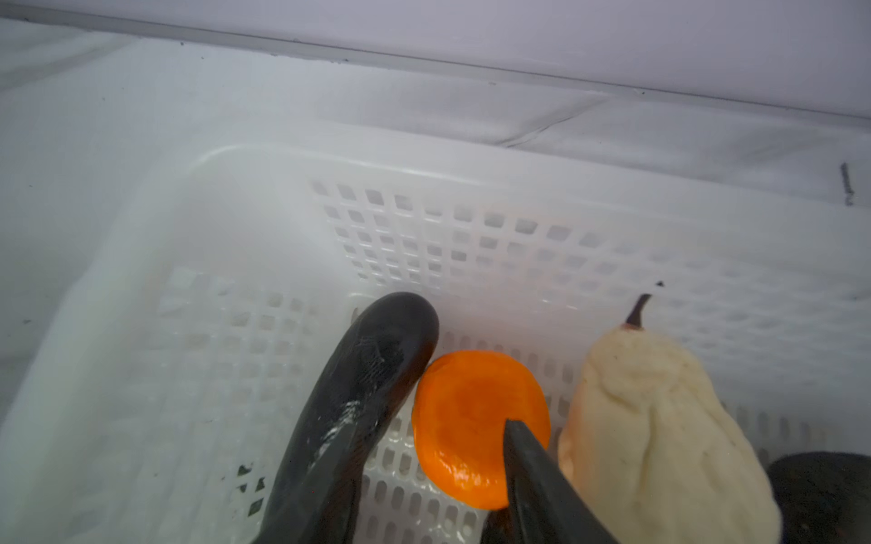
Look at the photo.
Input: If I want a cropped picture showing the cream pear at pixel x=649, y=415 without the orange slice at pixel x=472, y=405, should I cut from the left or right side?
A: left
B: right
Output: A
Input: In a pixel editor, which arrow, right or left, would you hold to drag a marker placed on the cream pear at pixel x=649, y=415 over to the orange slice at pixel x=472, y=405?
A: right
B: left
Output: B
